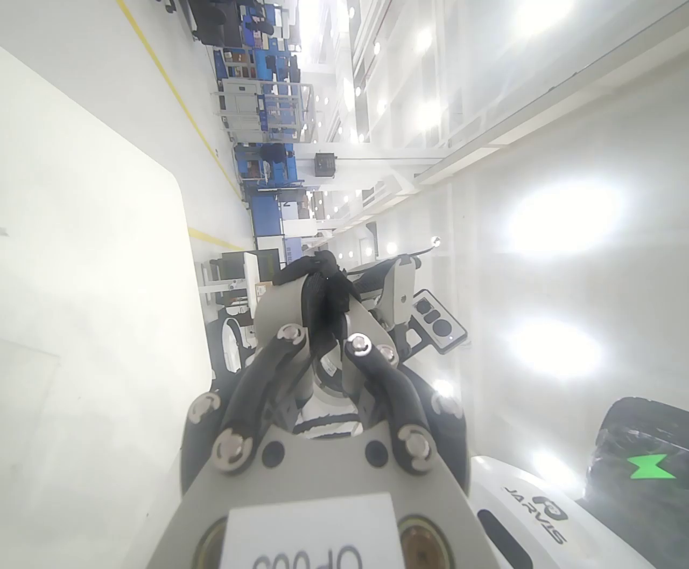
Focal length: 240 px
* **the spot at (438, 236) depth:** 4.6 m
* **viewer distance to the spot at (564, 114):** 2.3 m
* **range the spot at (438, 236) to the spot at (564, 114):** 2.4 m
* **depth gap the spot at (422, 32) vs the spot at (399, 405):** 4.1 m
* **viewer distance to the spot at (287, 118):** 5.4 m
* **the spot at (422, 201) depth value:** 5.1 m
